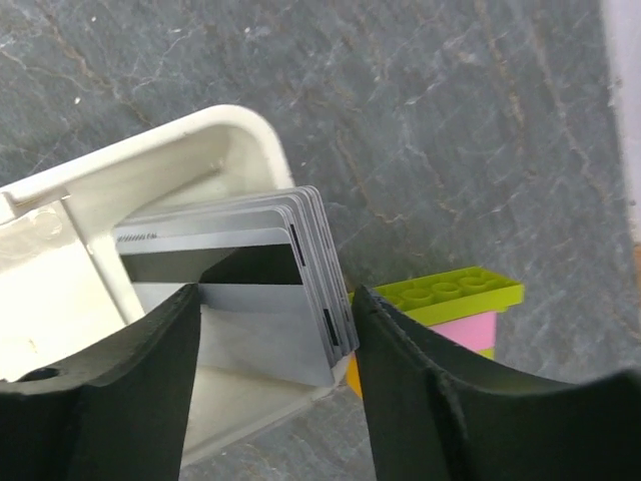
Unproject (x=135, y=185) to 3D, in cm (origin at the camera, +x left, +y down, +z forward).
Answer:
(7.2, -2.1, 16.3)

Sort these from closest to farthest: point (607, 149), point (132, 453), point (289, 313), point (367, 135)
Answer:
point (132, 453), point (289, 313), point (367, 135), point (607, 149)

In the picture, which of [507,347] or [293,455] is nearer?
[293,455]

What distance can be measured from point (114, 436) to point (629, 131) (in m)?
0.30

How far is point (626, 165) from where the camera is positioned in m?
0.27

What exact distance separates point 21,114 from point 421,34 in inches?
6.61

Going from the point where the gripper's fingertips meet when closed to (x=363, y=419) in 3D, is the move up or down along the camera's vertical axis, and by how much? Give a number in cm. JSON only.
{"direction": "down", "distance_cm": 7.9}

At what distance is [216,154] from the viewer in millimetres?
171

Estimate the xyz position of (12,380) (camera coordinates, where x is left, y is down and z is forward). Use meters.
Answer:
(0.120, 0.055, 0.157)

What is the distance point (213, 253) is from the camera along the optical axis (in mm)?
133

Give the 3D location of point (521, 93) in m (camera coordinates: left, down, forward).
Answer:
(-0.101, -0.074, 0.228)

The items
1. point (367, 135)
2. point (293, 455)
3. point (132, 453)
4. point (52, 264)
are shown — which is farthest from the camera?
point (293, 455)

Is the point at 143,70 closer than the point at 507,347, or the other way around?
the point at 143,70

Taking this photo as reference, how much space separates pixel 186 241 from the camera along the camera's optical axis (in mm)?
136

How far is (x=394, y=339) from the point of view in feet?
0.32

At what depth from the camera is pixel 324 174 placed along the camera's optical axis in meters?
0.20

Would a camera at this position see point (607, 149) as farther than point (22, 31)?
Yes

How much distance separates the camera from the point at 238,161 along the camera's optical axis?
0.17 metres

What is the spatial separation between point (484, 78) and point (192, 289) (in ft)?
0.57

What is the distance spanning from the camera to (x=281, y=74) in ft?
0.58

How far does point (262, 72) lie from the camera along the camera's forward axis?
175mm

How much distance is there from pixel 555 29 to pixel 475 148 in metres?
0.07

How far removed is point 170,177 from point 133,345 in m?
0.10

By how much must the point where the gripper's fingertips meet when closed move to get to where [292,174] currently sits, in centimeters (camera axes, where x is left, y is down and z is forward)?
(-0.3, -4.6, 4.1)

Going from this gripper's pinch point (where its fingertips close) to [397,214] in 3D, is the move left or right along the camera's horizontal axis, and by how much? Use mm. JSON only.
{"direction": "right", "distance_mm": 52}

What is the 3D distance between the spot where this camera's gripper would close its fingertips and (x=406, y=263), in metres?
0.09

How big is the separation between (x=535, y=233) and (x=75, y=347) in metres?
0.24
